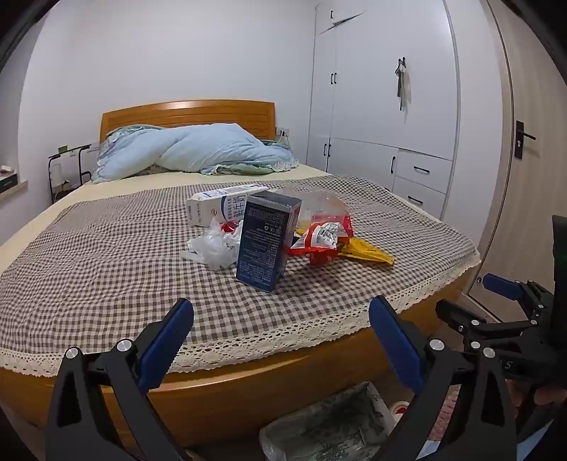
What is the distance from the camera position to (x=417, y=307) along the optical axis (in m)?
0.338

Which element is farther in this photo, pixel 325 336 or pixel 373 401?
pixel 373 401

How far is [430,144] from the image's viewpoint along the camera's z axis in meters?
1.006

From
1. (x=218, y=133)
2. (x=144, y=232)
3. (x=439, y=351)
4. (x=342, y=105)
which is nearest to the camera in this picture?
(x=439, y=351)

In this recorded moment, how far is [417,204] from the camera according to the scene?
3.926 ft

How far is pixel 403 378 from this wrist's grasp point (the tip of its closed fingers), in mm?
86

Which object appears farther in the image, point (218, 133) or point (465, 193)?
point (218, 133)

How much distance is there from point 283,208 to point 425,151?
1293 mm

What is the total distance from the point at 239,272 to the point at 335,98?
2.072 meters

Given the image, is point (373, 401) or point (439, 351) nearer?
point (439, 351)

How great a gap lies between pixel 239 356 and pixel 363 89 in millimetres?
1934

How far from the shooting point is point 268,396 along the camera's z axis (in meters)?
0.261

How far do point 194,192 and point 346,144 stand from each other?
4.834 ft

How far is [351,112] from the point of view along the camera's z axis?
5.257 ft

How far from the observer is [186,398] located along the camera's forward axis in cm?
19.5

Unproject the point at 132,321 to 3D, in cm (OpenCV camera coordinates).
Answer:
(-19.5, 10.9, 22.4)

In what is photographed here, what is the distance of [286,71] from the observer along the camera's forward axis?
6.121ft

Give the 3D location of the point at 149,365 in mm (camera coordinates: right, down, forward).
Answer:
(-52, 50, 64)

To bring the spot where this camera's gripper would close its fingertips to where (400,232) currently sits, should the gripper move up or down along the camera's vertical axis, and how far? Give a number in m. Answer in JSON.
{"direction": "up", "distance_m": 0.053}

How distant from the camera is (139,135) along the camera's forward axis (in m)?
1.298

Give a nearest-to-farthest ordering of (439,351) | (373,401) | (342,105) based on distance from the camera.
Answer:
(439,351)
(373,401)
(342,105)

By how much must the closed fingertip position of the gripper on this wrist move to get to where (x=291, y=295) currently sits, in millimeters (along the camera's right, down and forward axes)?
(17, 47, 177)

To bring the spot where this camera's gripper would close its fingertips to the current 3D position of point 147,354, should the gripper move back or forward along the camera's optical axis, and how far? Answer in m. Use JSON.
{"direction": "back", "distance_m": 0.065}

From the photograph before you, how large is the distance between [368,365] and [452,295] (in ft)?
1.147

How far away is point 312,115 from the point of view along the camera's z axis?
7.063ft

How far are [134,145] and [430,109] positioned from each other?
2.000m

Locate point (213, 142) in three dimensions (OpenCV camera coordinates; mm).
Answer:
(-402, -580, 1185)
